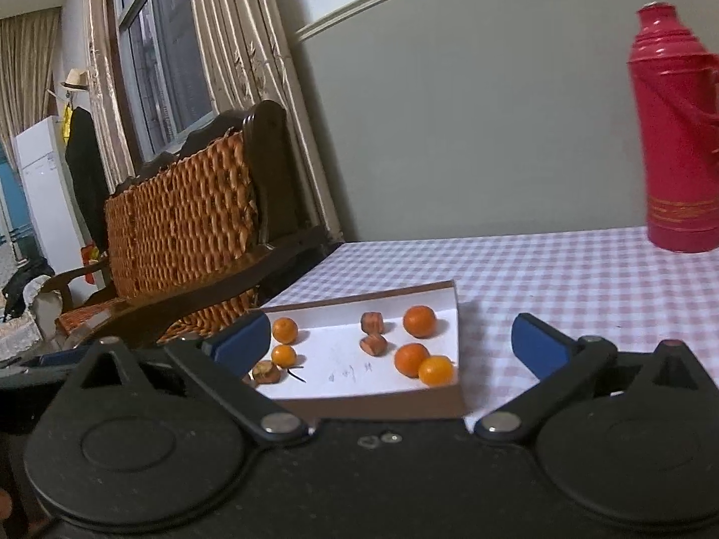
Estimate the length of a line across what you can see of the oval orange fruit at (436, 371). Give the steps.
True span ≈ 3.5 cm
Edges: (418, 371), (454, 371)
Span in pixels = 454 - 418 = 36 px
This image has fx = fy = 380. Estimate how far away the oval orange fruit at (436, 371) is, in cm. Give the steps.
Distance from the camera = focal length × true span / span in pixels = 380 × 3.5 / 36 = 36.9 cm
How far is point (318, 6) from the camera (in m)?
0.806
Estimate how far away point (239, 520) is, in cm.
3.4
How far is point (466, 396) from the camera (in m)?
0.337
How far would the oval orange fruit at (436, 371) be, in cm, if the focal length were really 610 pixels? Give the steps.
Distance from the camera = focal length × true span / span in pixels = 610 × 3.5 / 36 = 59.3 cm
